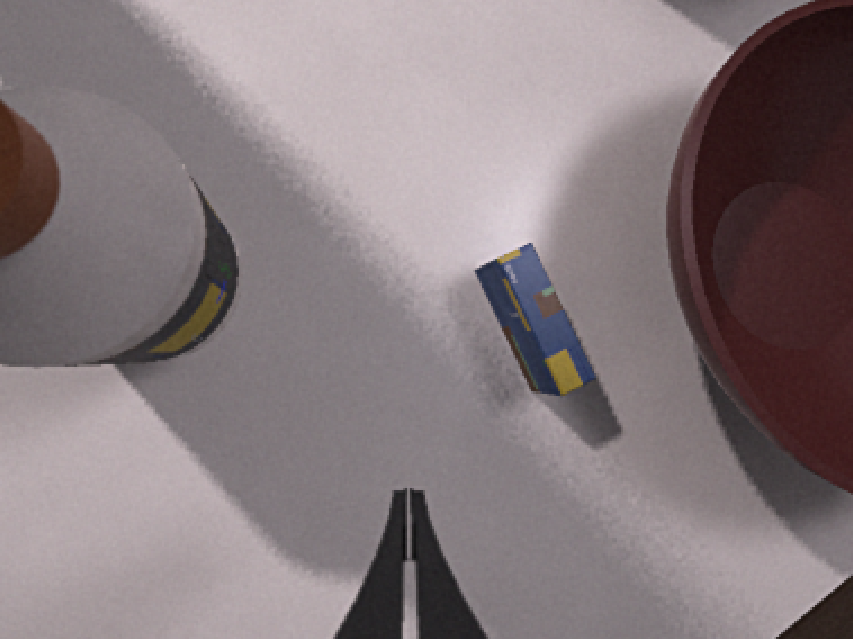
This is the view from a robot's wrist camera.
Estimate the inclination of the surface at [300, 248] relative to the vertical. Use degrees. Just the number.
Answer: 90
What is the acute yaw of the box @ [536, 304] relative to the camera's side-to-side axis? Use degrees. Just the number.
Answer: 65
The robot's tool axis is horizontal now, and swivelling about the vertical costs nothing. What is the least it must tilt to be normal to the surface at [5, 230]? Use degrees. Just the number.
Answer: 0
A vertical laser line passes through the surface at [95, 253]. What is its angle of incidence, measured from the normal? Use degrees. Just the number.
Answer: 53
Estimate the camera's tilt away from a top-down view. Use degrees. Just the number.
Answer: 13
